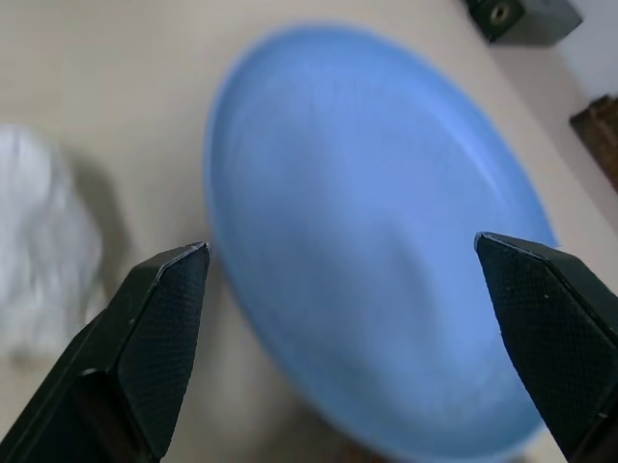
Q1. distance from camera to point (67, 301)?
a) 10 centimetres
b) 14 centimetres
A1. a) 10 centimetres

Q2. Give me the range from the camera to point (230, 384).
a) 39 centimetres
b) 6 centimetres
c) 21 centimetres
d) 11 centimetres
A2. d) 11 centimetres

Q3. How far back from point (320, 114) is point (403, 106) along the optical axis?
a) 4 centimetres
b) 6 centimetres
c) 2 centimetres
d) 10 centimetres
A3. a) 4 centimetres

Q4. Estimate the distance from the camera to point (552, 272).
a) 7 centimetres
b) 3 centimetres
A4. a) 7 centimetres

Q5. Range to point (277, 54)?
a) 9 centimetres
b) 64 centimetres
c) 33 centimetres
d) 17 centimetres
A5. d) 17 centimetres

Q6. Depth to point (328, 102), please.
a) 11 centimetres
b) 35 centimetres
c) 64 centimetres
d) 19 centimetres
A6. d) 19 centimetres

